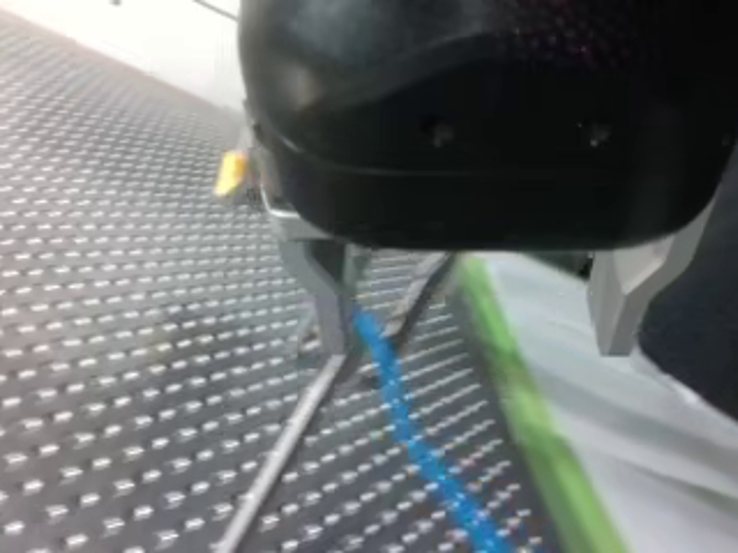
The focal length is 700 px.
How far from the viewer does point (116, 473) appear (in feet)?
0.93

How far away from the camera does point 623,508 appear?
43.9cm

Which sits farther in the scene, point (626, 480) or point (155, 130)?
point (155, 130)

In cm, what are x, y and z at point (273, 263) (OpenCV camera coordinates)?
(-6.9, -0.9, 51.5)

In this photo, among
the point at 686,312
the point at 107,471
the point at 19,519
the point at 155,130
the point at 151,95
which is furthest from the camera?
the point at 686,312

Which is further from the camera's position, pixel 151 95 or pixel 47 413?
pixel 151 95

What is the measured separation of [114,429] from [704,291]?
0.71 meters

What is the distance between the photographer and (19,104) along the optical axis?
1.823ft

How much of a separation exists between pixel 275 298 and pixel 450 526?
7.68 inches

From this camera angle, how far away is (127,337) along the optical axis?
1.189 ft

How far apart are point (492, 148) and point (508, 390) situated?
1.472 feet

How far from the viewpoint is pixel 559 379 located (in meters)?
0.59

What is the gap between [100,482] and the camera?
0.28 meters

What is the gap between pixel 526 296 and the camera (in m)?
0.74

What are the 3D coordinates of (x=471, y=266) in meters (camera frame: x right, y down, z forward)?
(0.108, -0.011, 0.733)

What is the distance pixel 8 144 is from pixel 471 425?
35.8 cm

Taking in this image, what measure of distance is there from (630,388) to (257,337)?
0.43 metres

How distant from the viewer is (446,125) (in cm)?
8.0

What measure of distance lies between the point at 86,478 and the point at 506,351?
36.9cm

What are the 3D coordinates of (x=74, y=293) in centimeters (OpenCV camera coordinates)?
(-15.0, 0.9, 37.5)

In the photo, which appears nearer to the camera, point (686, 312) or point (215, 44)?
point (686, 312)

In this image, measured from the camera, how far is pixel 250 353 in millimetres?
398

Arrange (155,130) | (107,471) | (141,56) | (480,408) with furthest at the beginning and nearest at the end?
(141,56)
(155,130)
(480,408)
(107,471)
